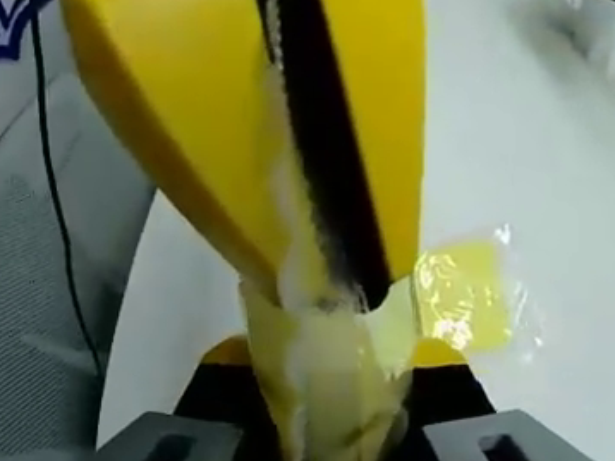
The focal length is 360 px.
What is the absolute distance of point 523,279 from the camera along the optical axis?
0.947 feet

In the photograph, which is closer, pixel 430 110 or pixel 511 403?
pixel 511 403

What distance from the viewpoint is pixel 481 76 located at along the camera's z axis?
1.395ft

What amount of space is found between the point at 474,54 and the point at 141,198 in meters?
0.501

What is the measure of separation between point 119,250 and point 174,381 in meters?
0.164

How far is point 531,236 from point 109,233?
439 millimetres

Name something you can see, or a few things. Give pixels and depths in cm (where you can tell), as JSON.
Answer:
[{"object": "clear plastic bag", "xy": [318, 427]}, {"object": "white table", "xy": [607, 195], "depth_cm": 31.1}]

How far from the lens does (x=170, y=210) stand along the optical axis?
375 mm

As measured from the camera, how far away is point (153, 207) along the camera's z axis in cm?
38.0

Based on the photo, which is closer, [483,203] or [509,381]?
[509,381]

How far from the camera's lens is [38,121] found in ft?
0.900

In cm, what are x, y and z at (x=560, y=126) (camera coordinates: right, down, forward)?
(32.3, -12.1, 36.6)

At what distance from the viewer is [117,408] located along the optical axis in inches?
10.80

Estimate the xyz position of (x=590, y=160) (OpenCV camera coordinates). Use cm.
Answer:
(34.1, -7.0, 33.7)

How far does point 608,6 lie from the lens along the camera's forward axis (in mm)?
319

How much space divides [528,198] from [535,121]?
0.127 meters

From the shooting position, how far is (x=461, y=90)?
1.362ft

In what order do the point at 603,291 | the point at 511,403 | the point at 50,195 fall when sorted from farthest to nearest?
the point at 50,195 > the point at 603,291 > the point at 511,403
